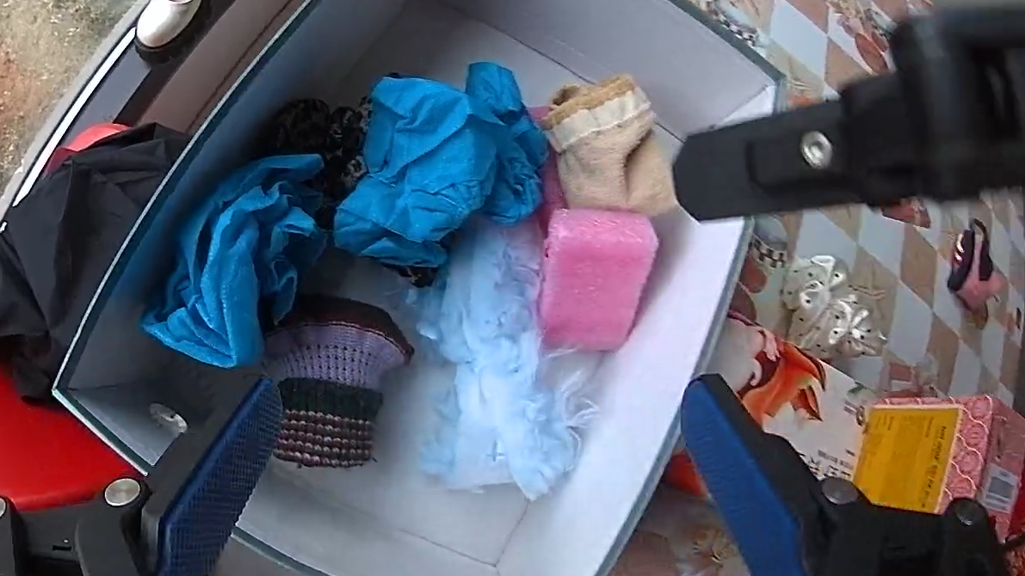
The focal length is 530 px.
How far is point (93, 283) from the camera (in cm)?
36.3
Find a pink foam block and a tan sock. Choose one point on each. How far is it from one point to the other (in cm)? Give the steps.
Pink foam block: pixel (593, 282), depth ≈ 23.3 cm
Tan sock: pixel (610, 153), depth ≈ 23.2 cm
Difference across the image ≈ 5.9 cm
Depth difference = 23.3 - 23.2 = 0.1 cm
Total distance = √(difference across the image² + depth difference²) = √(5.9² + 0.1²) = 5.9 cm
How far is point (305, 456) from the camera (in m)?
0.185
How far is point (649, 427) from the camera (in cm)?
19.2
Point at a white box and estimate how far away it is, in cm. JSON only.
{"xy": [580, 28], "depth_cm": 27.6}
